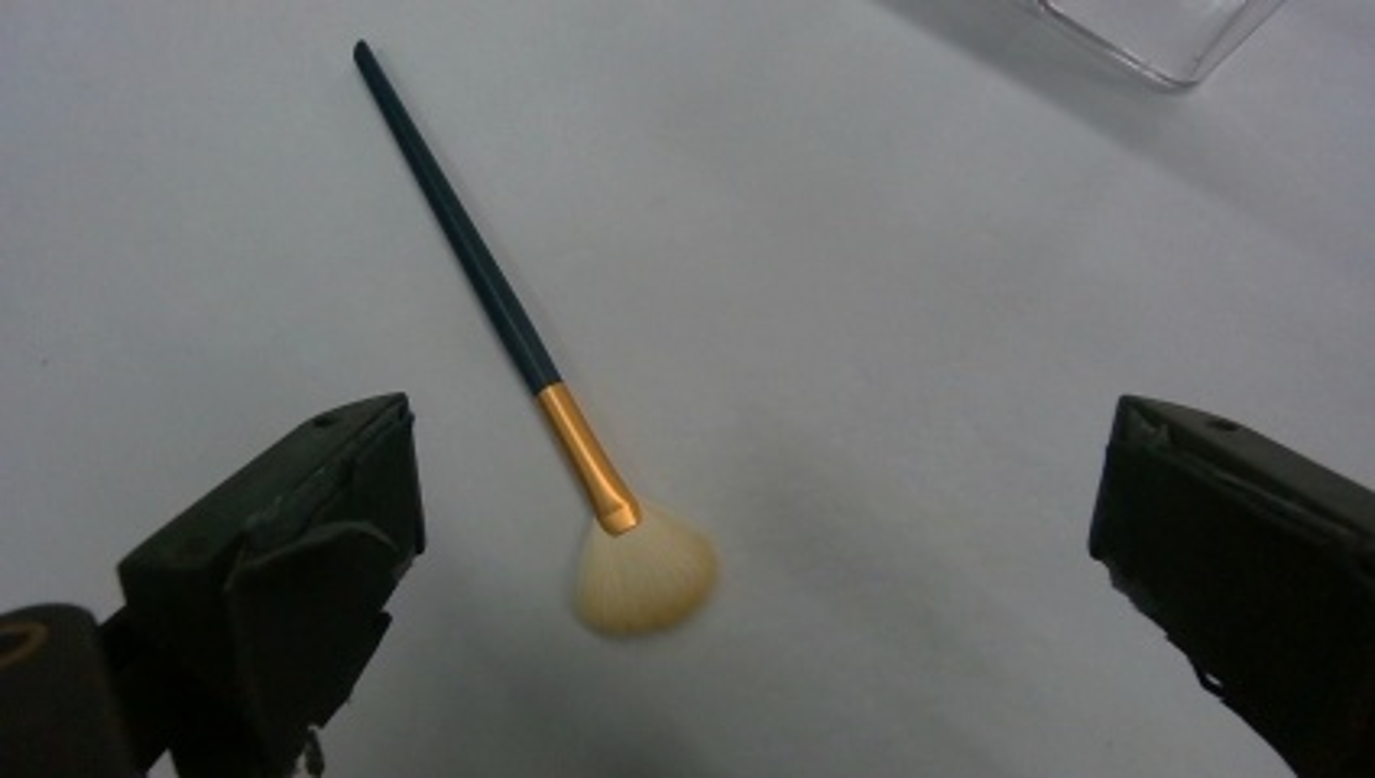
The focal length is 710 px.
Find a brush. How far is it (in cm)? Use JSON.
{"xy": [646, 572], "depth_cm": 15.2}
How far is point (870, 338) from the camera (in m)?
0.16
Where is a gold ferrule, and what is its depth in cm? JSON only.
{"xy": [608, 494], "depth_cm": 15.5}
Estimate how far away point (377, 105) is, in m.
0.18
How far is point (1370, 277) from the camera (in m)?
0.16
